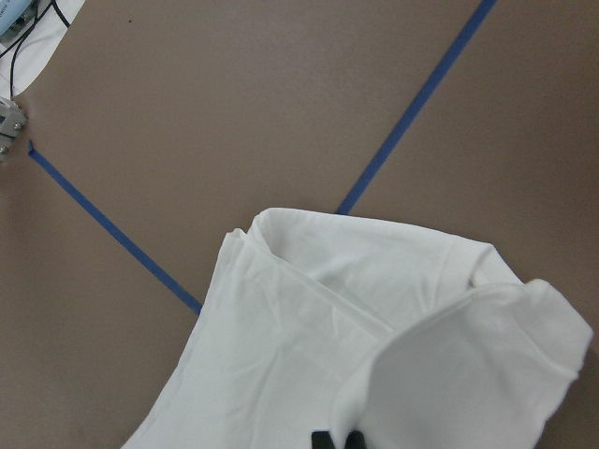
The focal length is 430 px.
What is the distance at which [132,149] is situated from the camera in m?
0.447

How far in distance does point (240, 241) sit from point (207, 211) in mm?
46

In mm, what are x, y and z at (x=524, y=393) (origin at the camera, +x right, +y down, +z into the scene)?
(136, 104, 263)

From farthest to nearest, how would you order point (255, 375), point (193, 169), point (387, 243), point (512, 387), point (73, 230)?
point (73, 230), point (193, 169), point (255, 375), point (387, 243), point (512, 387)

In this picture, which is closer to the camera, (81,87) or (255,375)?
(255,375)

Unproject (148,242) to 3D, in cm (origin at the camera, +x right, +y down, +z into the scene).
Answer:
(-14.9, 1.9, 42.4)

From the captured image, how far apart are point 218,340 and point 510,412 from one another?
233 mm

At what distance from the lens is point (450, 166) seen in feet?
1.101

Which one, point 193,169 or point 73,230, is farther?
point 73,230

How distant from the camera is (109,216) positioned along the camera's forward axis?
44.6 centimetres

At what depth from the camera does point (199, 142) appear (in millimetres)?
418

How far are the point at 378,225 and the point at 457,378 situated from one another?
0.432 feet

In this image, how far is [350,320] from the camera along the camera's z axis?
0.342m

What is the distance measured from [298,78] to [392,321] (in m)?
0.226

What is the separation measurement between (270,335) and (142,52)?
0.326 metres

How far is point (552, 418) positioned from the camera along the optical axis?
0.290 m

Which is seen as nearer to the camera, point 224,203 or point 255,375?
point 255,375

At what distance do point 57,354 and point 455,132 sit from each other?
43.8 cm

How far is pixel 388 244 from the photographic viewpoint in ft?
1.108

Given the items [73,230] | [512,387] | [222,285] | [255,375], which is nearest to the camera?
[512,387]

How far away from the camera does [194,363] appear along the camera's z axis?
1.268 ft

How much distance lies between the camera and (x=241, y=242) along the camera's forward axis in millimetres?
386

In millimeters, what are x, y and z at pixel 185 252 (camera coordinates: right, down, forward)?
(-108, 27, 407)
